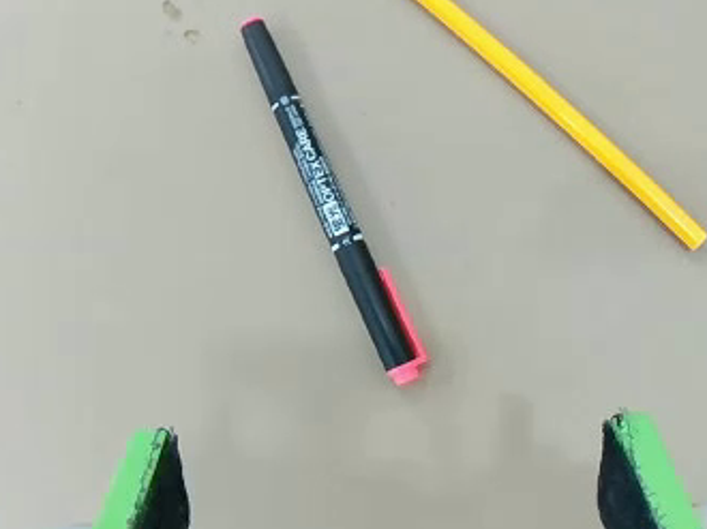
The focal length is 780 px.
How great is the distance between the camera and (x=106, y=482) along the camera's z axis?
26.4cm

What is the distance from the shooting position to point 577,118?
0.240 meters

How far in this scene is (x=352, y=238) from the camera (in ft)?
0.806

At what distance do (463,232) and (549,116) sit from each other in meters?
0.047

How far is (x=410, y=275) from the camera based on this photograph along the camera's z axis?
251 mm

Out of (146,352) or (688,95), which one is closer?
(688,95)

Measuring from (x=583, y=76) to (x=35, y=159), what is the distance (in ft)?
0.663

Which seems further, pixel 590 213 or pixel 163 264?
pixel 163 264

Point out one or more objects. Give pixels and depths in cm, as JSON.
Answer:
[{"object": "pencil", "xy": [506, 69], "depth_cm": 24.5}, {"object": "black pen", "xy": [328, 198], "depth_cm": 24.8}]

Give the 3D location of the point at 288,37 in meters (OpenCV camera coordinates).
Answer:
(-0.023, -0.079, 0.264)

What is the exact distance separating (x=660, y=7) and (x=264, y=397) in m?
0.190

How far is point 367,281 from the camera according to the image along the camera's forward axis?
24.4 cm

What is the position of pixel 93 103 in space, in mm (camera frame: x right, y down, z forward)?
(-97, -59, 275)

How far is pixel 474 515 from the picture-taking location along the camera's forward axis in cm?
24.2

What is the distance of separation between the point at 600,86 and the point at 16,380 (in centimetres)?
23.5

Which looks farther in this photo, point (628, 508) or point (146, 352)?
point (146, 352)

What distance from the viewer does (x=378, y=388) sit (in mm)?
251

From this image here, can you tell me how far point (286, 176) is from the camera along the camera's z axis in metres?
0.260
